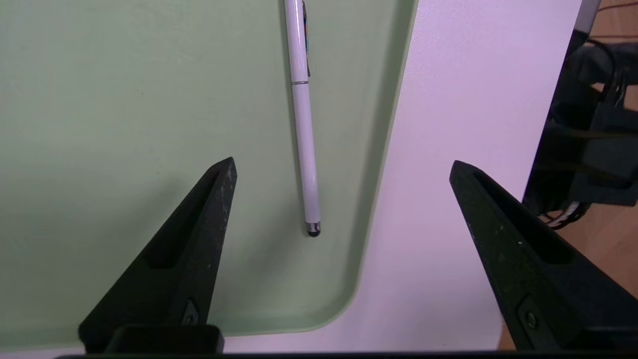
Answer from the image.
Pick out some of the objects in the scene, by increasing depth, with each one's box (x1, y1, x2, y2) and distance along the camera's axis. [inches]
1. black plastic part: [79, 158, 237, 354]; 2.9 in
2. black plastic part: [450, 161, 638, 351]; 2.9 in
3. green tray: [0, 0, 415, 350]; 6.1 in
4. white stylus pen: [285, 0, 320, 237]; 7.3 in

